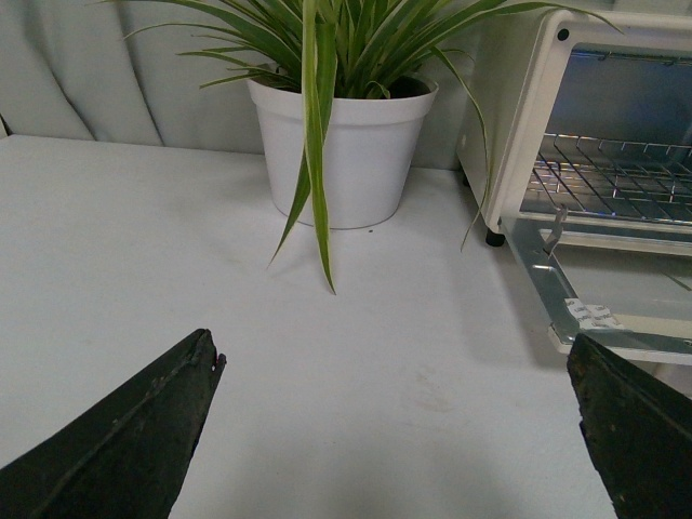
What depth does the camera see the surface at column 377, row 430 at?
roughly 24.3 centimetres

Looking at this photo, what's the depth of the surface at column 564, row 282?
roughly 30.5 centimetres

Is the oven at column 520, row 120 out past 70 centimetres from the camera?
no

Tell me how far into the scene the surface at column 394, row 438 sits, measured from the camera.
roughly 24.0 centimetres

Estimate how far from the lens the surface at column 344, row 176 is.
roughly 38.8 centimetres

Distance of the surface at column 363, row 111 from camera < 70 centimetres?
yes

